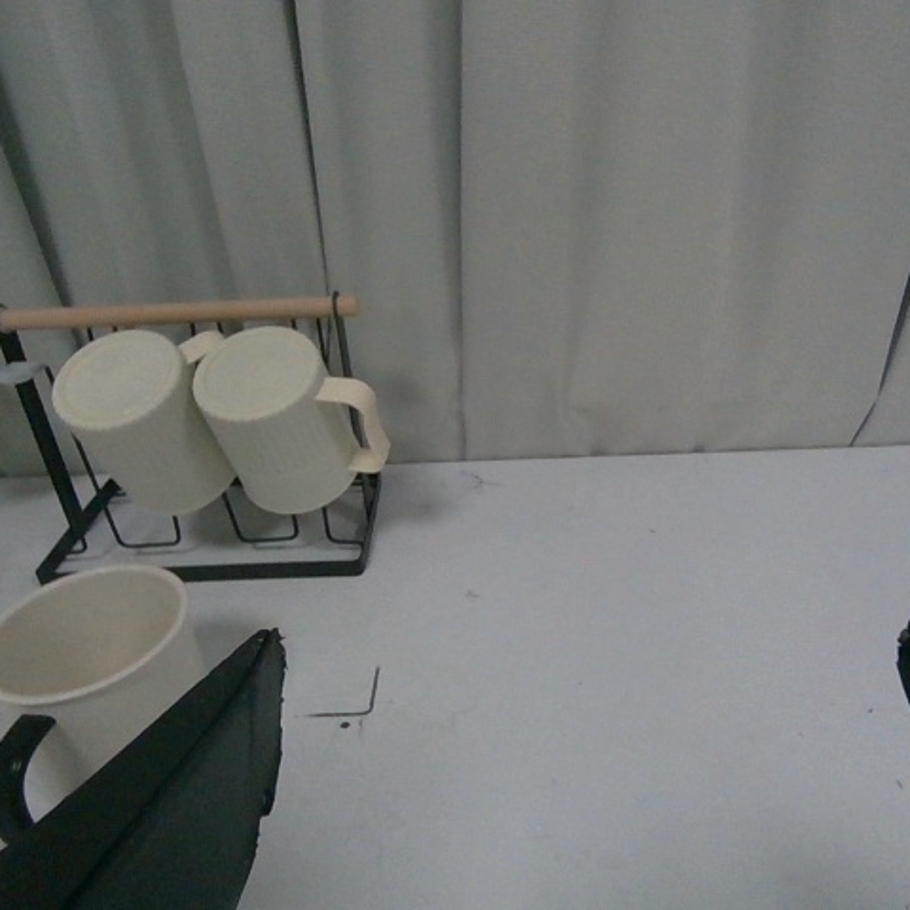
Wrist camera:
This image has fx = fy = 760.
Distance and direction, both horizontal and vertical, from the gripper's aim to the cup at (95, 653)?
22.9 cm to the left and 22.4 cm down.

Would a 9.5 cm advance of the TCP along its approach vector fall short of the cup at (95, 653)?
yes

